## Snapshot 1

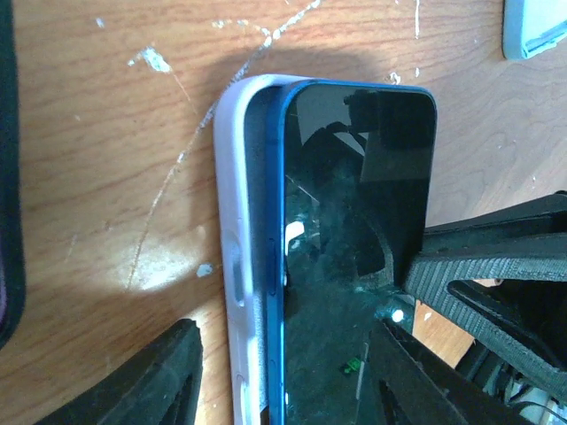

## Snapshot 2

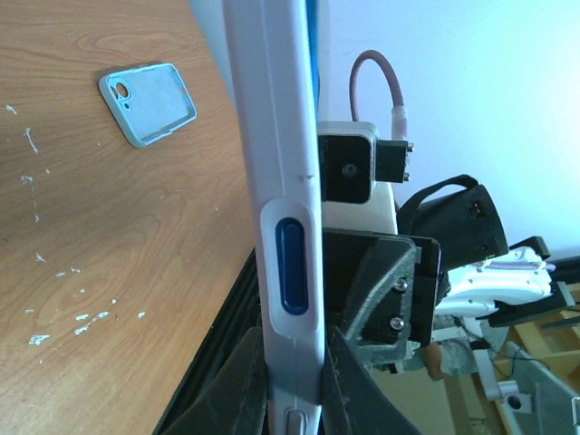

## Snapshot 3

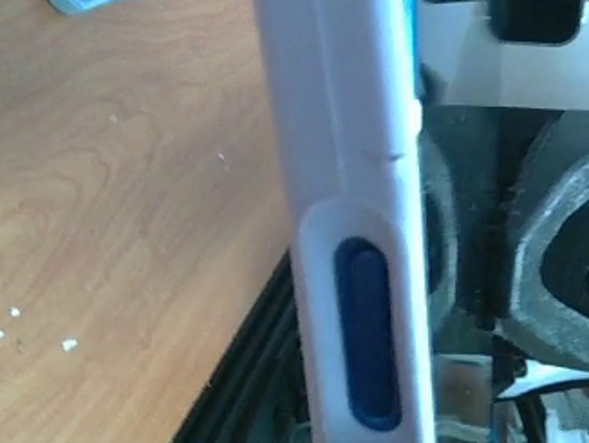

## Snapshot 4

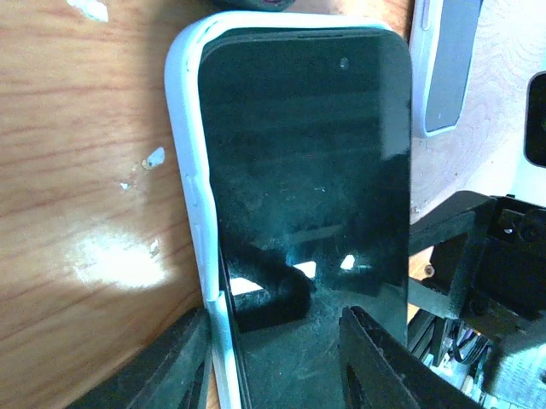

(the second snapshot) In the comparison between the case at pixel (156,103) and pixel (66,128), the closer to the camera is pixel (66,128).
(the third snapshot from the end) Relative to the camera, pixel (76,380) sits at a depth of 24cm.
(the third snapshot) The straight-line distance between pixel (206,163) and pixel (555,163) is 36cm.
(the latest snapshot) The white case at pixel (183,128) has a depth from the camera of 7cm.
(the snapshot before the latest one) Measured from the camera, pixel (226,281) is 46cm away.
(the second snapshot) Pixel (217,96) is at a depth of 59cm.
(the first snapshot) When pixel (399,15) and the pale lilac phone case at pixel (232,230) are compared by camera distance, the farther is pixel (399,15).
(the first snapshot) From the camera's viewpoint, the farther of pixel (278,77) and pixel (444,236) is pixel (444,236).
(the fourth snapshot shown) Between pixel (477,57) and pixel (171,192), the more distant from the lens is pixel (477,57).
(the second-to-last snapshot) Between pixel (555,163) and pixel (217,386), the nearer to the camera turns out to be pixel (555,163).
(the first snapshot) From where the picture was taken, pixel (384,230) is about 12cm away.
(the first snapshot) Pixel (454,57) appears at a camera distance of 18cm.
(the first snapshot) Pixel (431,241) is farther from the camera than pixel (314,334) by 3cm.
